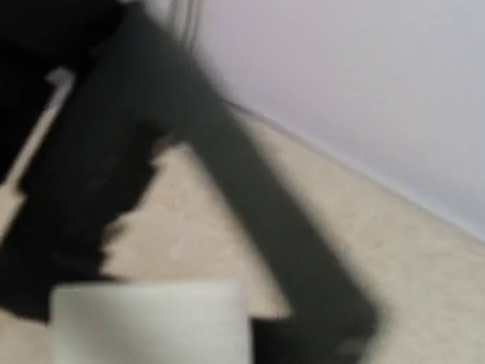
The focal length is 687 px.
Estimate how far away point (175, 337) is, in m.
0.08
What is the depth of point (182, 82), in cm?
12.2
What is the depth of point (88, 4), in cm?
12.9
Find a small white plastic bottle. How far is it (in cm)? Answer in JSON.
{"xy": [147, 347], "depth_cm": 7.5}
